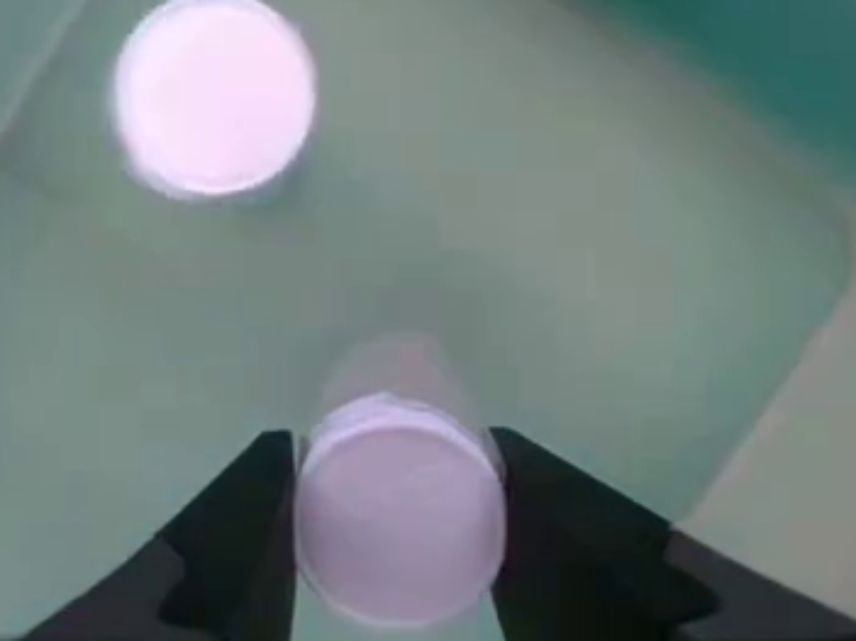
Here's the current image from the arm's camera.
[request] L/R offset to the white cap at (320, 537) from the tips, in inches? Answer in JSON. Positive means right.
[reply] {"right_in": -0.4}
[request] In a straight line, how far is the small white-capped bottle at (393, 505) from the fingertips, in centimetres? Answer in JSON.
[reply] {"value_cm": 1.6}
